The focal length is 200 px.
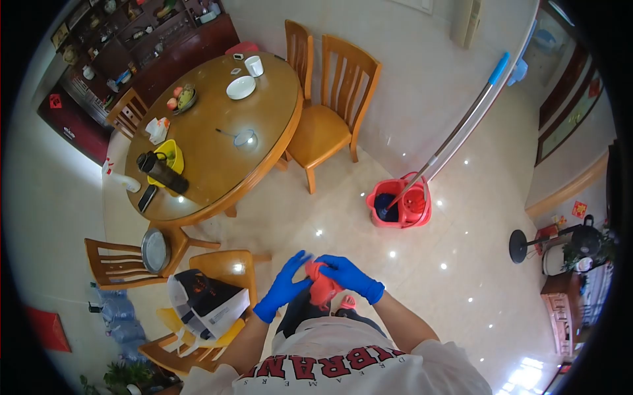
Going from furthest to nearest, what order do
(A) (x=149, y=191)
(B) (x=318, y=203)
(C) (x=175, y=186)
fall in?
(B) (x=318, y=203)
(A) (x=149, y=191)
(C) (x=175, y=186)

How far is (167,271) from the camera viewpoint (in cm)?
100.3

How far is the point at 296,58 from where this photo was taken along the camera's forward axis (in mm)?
1229

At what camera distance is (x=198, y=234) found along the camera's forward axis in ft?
5.089

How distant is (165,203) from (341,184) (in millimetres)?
1203

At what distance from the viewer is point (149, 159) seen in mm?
576

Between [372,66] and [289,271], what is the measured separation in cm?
88.3

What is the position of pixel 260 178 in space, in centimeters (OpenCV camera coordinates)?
(-21.7, -6.1, 83.1)

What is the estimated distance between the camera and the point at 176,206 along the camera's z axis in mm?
752

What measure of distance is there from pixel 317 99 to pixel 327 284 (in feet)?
4.592

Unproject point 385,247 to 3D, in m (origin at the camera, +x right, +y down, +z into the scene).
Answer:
(0.531, 0.396, 1.373)

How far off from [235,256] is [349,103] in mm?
1071

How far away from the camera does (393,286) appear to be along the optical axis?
1.276 m

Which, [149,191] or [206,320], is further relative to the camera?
[149,191]

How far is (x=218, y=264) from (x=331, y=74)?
4.261ft

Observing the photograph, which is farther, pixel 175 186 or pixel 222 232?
pixel 222 232

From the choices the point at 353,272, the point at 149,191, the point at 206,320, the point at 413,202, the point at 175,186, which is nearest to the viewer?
the point at 353,272

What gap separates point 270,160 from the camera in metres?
0.842

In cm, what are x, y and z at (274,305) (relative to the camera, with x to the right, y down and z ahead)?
(-8.7, 25.9, 41.0)

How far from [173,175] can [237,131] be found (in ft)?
1.151

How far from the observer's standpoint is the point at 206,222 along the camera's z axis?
1553 mm

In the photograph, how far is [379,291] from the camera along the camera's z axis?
0.371 m
